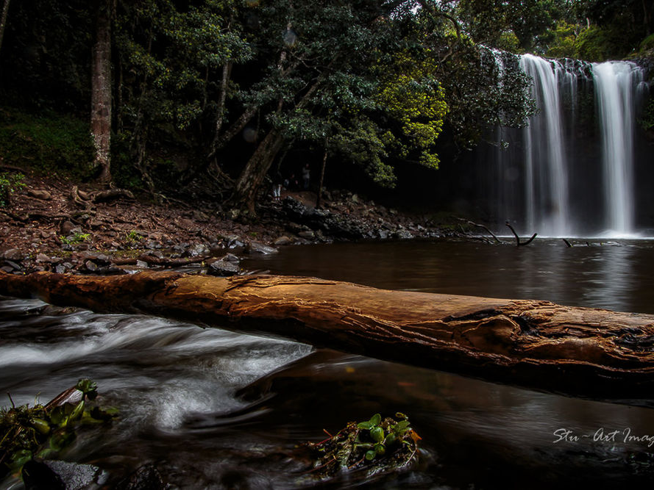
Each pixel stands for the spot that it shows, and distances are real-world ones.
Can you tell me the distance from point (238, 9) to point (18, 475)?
14.6m

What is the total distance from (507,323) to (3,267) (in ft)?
20.4

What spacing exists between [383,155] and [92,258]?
12579 millimetres

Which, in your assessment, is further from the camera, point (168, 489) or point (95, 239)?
point (95, 239)

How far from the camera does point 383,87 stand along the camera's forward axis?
1313 centimetres

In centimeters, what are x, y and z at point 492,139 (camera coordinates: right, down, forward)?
(887, -564, 2090)

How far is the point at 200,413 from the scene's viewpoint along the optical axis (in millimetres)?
2033

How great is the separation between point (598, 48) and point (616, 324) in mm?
31761

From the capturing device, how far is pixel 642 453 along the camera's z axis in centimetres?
148

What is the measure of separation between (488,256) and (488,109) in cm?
534

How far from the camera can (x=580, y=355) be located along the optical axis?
1264mm

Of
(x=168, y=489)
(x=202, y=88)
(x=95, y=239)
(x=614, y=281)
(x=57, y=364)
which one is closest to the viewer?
(x=168, y=489)

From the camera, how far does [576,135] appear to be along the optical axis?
21.0 m

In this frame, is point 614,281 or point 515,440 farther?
point 614,281

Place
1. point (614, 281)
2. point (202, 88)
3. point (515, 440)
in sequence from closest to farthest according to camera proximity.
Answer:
point (515, 440) → point (614, 281) → point (202, 88)

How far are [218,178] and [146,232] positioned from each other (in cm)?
678

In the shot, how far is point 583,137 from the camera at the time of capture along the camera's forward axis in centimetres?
2112

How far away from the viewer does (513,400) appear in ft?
6.60

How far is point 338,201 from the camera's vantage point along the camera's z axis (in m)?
19.1

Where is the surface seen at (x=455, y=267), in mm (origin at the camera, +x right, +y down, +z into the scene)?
(2481, 442, 7554)

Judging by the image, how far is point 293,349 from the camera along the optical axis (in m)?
2.91

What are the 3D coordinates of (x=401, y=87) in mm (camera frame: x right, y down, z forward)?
(2239, -4744, 11740)

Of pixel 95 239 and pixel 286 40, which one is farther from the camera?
pixel 286 40
